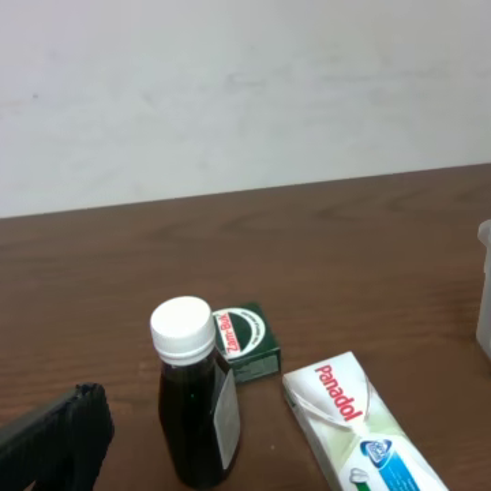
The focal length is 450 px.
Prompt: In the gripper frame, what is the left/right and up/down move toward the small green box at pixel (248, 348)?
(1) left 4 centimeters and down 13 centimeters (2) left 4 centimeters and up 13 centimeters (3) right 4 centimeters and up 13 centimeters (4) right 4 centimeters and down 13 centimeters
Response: 1

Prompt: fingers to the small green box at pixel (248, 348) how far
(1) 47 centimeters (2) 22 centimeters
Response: 2

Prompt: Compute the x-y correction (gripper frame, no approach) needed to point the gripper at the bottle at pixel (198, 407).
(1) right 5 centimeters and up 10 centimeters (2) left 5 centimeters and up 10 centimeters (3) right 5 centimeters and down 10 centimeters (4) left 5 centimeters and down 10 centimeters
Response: 4

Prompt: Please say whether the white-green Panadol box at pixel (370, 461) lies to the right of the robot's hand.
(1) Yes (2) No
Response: 1

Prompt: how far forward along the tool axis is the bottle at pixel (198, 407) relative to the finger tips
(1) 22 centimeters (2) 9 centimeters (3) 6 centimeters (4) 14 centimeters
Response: 2

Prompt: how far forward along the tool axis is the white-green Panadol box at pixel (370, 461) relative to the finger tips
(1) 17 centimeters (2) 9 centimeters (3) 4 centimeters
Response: 2

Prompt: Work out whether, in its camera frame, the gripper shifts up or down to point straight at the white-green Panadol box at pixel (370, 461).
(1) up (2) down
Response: 2

